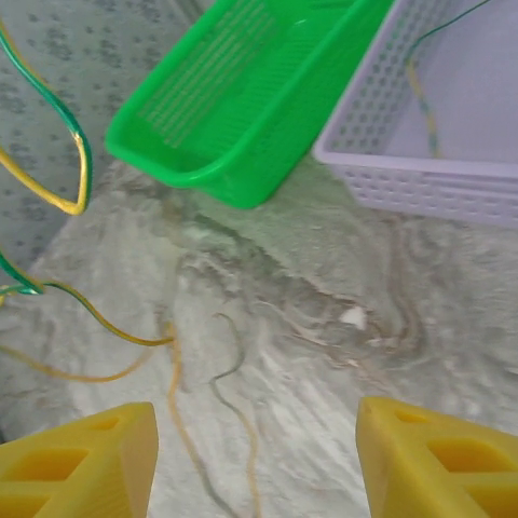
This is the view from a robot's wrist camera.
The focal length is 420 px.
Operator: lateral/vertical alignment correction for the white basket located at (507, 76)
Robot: Right: 0.230 meters, then up: 0.061 meters
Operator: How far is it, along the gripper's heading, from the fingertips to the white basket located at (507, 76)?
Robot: 0.338 meters
